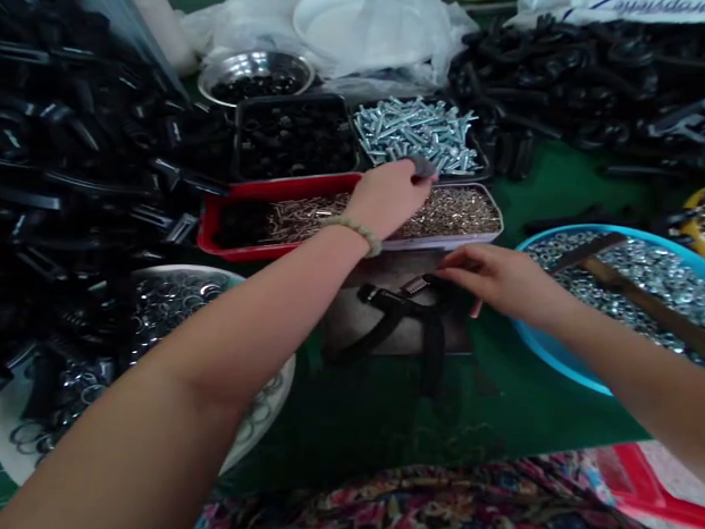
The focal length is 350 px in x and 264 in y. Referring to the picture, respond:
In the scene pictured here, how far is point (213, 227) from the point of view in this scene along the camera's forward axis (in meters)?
0.40

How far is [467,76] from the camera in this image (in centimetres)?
52.4

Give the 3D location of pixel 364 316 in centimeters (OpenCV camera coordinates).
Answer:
(1.3, 7.2, 37.8)

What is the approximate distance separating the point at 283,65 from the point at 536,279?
0.59m

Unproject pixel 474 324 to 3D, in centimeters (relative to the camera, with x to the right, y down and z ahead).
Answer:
(13.1, 8.4, 38.4)

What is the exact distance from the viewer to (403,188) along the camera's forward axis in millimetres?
323

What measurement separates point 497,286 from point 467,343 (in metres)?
0.10

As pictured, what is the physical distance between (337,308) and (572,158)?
1.490 feet

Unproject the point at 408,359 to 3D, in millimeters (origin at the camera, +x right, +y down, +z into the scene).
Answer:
(57, 128, 368)

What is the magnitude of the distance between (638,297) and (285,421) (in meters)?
0.39

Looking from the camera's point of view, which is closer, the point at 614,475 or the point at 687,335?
the point at 687,335

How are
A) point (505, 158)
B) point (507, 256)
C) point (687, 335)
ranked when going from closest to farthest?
point (507, 256) < point (687, 335) < point (505, 158)

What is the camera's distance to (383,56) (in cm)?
50.5

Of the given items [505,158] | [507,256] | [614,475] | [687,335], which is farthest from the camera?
[614,475]

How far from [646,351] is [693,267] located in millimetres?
228

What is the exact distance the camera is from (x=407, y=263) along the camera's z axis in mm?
414

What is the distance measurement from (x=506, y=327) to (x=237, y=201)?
357 millimetres

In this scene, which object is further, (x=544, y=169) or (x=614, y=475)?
(x=614, y=475)

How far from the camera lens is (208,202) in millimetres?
400

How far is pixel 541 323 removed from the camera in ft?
0.97

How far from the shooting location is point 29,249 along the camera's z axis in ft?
1.08

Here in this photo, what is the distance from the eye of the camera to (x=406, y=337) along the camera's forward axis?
37.6 centimetres

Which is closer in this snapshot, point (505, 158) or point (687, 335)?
point (687, 335)
